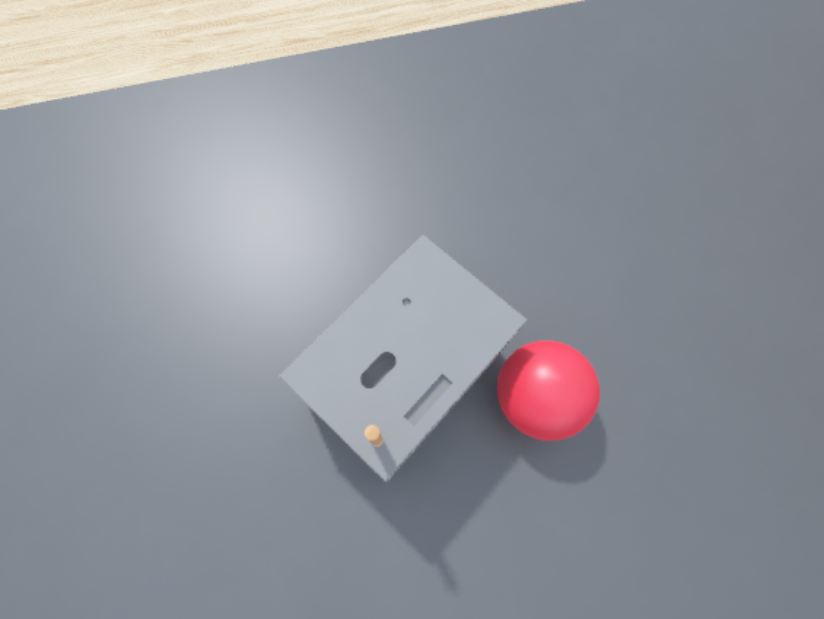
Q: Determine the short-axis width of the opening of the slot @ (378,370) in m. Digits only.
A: 0.01
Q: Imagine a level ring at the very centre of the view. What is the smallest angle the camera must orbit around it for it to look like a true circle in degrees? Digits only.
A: 19
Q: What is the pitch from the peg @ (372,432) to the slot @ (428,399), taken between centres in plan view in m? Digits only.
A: 0.03
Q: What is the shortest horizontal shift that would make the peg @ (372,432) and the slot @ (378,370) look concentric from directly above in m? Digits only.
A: 0.03
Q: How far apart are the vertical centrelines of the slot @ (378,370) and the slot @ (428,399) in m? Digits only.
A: 0.03
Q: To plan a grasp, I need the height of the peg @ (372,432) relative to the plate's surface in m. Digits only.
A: 0.04
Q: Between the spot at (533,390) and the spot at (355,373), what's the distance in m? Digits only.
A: 0.09
